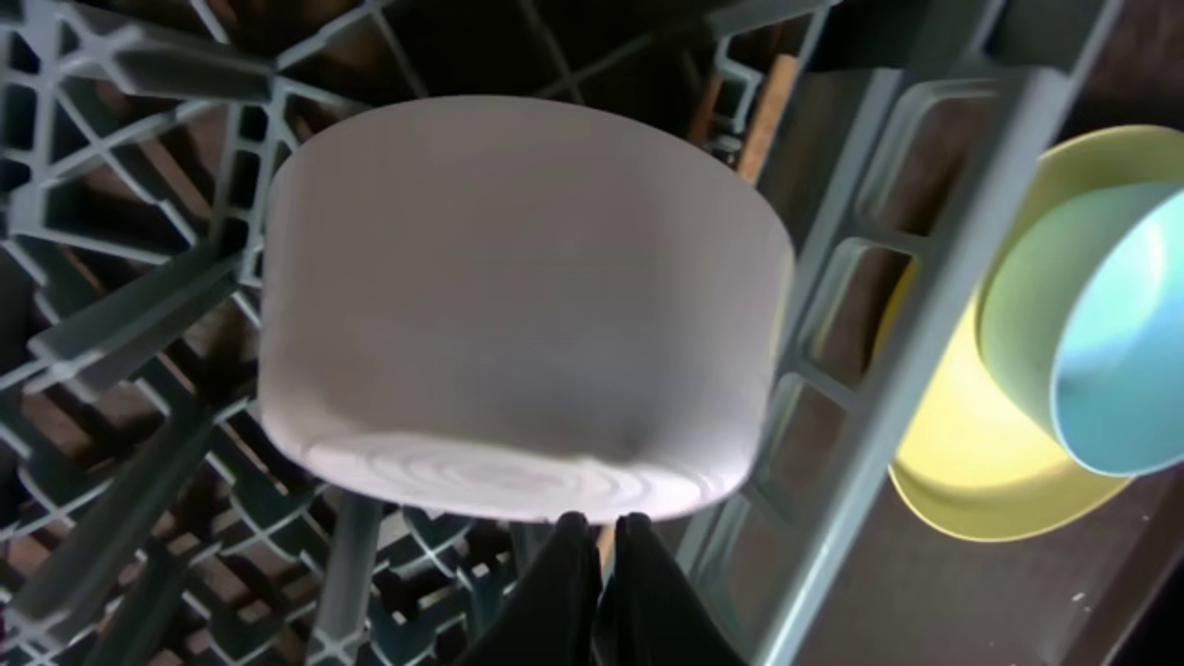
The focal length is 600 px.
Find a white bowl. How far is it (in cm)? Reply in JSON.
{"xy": [518, 295], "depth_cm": 9.5}
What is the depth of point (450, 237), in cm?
9.4
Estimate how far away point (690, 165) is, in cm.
10.1
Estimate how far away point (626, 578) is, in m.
0.073
